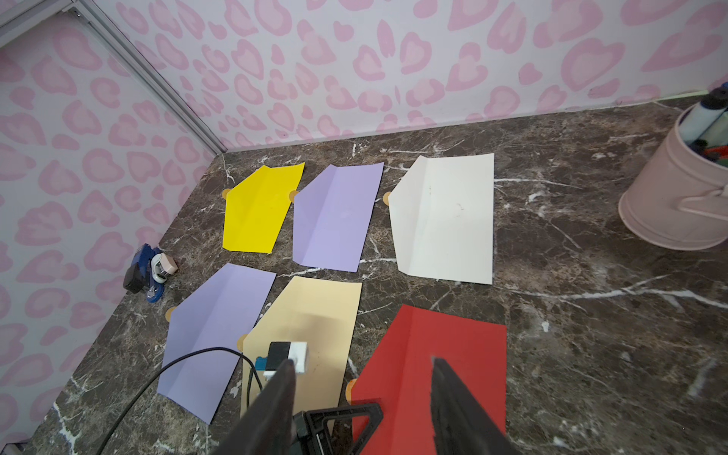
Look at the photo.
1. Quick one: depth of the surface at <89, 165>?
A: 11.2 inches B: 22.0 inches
B
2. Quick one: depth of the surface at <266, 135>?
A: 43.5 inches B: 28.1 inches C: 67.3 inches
B
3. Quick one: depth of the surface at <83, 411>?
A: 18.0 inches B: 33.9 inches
A
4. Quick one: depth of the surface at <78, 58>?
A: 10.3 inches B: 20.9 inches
B
